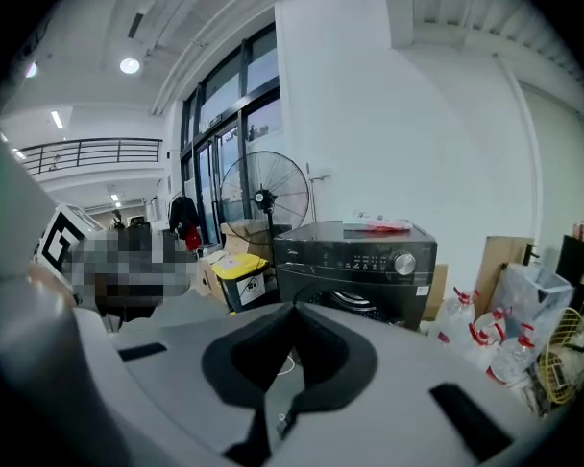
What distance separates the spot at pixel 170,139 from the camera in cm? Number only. 294
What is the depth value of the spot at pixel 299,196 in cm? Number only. 134
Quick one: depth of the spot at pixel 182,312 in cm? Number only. 126
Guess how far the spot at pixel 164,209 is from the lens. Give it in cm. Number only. 373
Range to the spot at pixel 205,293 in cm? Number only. 164
